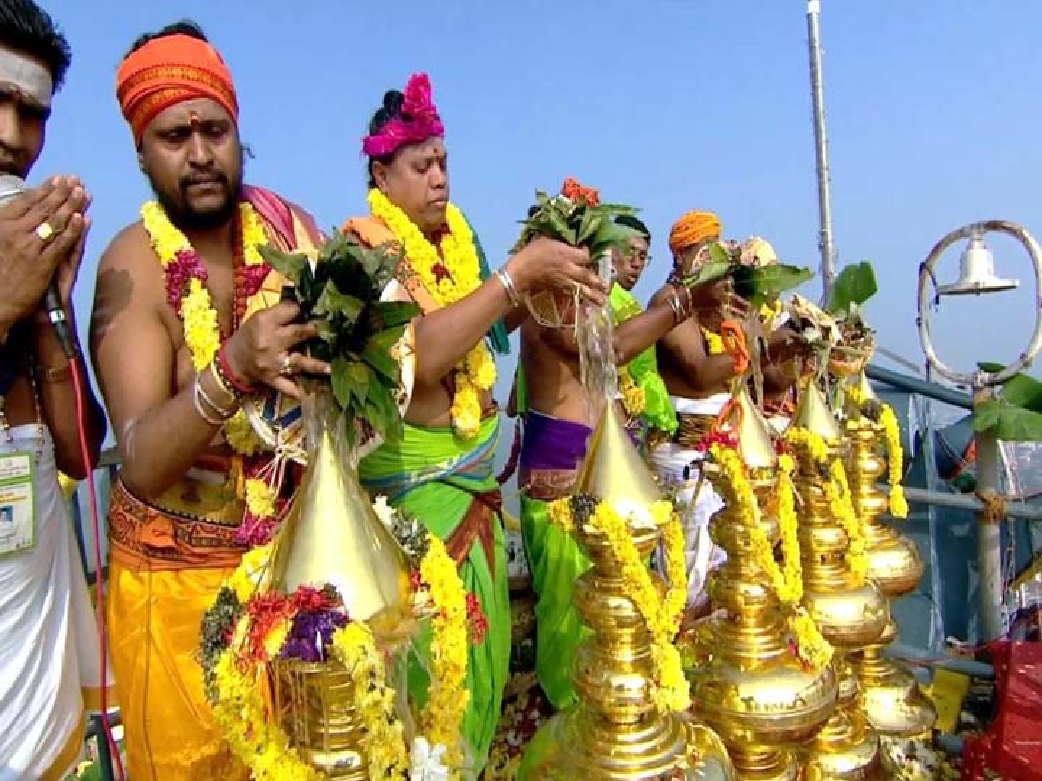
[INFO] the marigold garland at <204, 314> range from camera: 5.9 feet.
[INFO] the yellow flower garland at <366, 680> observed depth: 4.2 feet.
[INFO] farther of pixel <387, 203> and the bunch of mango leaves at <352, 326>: Pixel <387, 203>.
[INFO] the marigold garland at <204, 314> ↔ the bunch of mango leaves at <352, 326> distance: 1.8 feet.
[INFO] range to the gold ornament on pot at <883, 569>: 9.0 feet.
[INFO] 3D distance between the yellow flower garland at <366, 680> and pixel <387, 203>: 4.5 feet.
